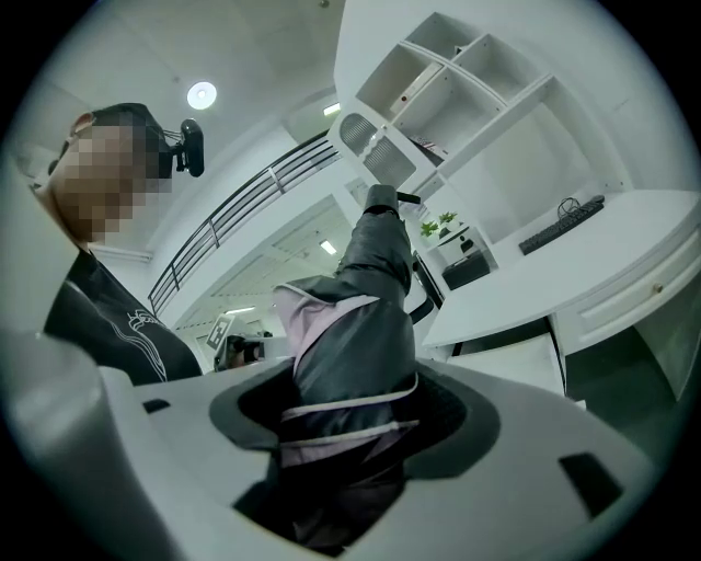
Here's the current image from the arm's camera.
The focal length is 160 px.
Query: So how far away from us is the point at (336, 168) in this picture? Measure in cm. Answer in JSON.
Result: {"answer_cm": 211.1}
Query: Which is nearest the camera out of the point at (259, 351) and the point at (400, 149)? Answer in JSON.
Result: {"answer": "point at (259, 351)"}
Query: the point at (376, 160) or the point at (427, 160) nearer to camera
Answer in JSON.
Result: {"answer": "point at (427, 160)"}
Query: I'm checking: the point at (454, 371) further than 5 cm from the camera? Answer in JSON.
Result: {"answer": true}
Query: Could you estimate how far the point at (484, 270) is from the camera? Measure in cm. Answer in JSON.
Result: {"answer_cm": 60.7}
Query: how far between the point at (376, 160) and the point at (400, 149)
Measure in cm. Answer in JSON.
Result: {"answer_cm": 13.4}
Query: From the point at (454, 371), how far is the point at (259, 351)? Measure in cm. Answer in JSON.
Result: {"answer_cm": 19.8}
